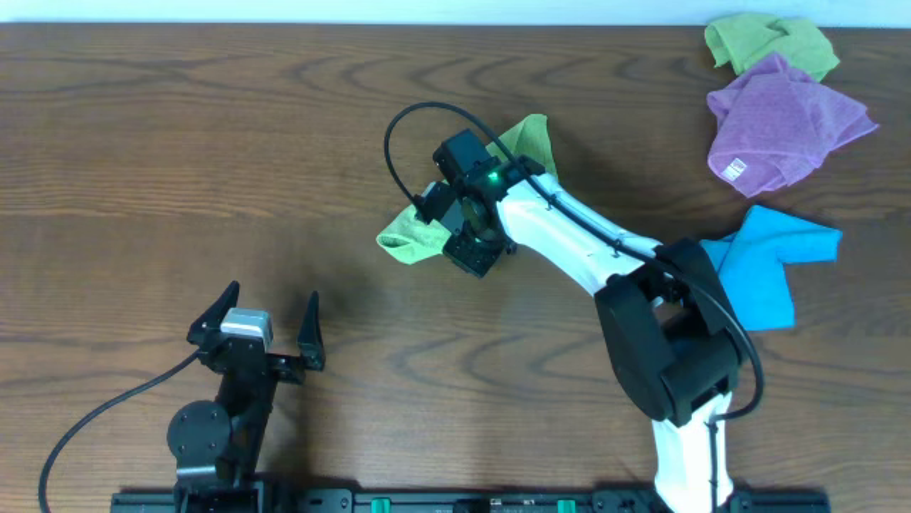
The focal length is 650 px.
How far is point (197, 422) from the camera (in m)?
0.586
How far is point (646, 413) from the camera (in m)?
0.541
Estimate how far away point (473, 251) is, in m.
0.823
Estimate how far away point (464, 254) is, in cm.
82.5
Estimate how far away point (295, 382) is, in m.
0.726
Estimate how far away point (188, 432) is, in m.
0.582
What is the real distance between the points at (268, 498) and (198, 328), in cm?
19.0
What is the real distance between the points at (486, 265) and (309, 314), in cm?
23.3
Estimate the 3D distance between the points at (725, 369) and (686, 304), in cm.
6.4
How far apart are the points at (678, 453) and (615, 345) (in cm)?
14.9
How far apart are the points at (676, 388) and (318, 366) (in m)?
0.399
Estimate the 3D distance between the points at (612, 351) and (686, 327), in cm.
6.2
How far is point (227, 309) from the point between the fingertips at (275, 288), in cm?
5.9
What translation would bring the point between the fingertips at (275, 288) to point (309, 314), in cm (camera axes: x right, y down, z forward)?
4.6, 2.7, -3.1
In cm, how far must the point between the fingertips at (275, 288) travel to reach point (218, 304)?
6.5
